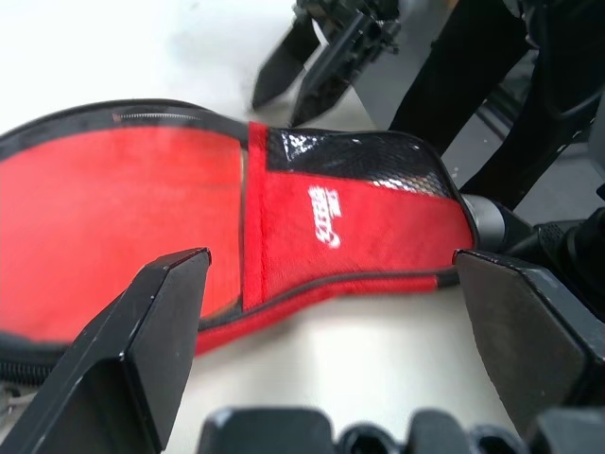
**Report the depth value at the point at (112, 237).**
174 millimeters.

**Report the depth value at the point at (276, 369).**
158 millimeters.

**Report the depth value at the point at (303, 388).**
155 millimeters.

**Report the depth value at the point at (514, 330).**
75 millimeters.

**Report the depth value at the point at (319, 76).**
221 millimeters.

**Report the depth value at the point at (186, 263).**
86 millimeters.

